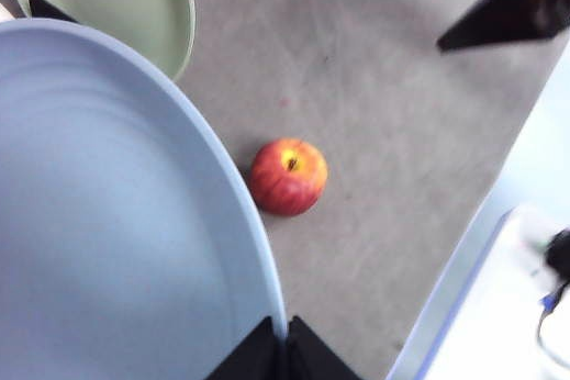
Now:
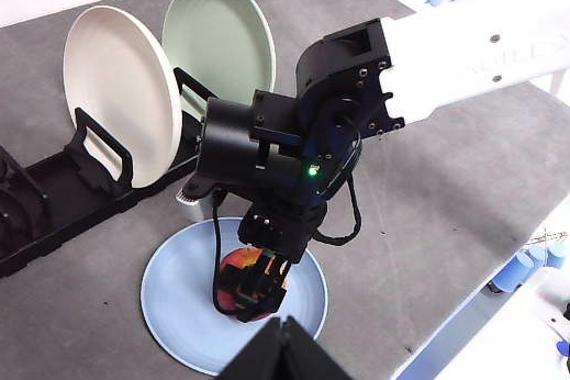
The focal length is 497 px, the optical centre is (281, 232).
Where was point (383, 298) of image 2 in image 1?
[363, 287]
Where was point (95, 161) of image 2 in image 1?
out of view
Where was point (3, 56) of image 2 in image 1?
out of view
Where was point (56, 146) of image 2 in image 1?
out of view
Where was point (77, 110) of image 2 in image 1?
out of view
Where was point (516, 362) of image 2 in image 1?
[505, 332]
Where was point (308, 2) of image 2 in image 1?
out of view
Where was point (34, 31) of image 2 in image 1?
out of view
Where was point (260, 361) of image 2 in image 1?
on the gripper
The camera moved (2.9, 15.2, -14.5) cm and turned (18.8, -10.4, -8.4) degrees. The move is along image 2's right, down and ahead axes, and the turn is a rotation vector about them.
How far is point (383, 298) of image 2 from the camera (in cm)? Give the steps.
Match in image 1: (363, 287)
Lens distortion: small
With the camera's turn undone = (363, 287) rotated by (-18.8, 10.4, 8.4) degrees = (450, 494)
Disparity in y = 494 − 298 = 196 px
Pixels from centre = 494 − 232 = 262 px
Depth = (focal length × move down − pixels from centre × move ahead) / disparity = (497 × 15.2 − 262 × (-14.5)) / 196 = (7554.4 − (-3799)) / 196 = 11353.4 / 196 = 57.9 cm
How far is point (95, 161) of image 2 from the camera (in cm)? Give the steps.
Match in image 1: out of view, so can't triangulate
Depth by eye ≈ 61.7 cm
